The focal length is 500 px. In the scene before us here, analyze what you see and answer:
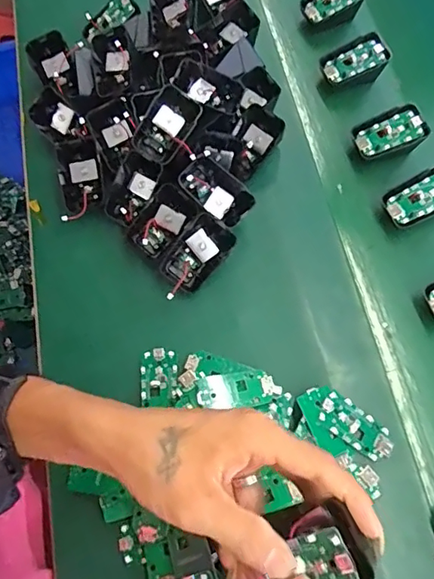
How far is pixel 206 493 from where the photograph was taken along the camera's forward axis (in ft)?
0.877

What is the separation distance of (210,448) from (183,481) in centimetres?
2.2

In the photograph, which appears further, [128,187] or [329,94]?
[329,94]

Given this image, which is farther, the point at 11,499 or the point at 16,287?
the point at 16,287

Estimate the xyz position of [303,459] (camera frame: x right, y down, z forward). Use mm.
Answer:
(45, 89, 273)

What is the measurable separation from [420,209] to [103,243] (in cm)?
30.7

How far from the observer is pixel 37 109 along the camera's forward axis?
19.40 inches

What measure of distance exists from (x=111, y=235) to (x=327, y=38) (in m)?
0.364

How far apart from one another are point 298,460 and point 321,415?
15.0cm

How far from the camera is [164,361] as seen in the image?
443mm

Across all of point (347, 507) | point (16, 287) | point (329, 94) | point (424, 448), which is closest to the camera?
point (347, 507)

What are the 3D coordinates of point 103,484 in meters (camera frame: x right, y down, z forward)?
(-0.091, 0.154, 0.406)

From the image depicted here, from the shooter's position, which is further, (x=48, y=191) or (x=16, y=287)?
(x=16, y=287)

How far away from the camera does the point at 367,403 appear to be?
43.5 centimetres

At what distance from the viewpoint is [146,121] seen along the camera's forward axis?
0.472 meters

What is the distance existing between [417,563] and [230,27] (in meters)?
0.539

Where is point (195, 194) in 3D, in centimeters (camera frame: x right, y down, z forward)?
(-2.1, -9.0, 46.4)

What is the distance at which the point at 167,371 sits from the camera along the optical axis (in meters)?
0.440

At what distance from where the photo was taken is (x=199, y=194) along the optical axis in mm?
467

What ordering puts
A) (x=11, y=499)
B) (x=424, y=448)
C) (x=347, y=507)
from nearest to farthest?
(x=347, y=507) < (x=11, y=499) < (x=424, y=448)

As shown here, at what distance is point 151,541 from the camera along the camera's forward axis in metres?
0.389

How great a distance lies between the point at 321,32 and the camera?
58.6 centimetres

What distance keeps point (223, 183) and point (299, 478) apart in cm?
28.3
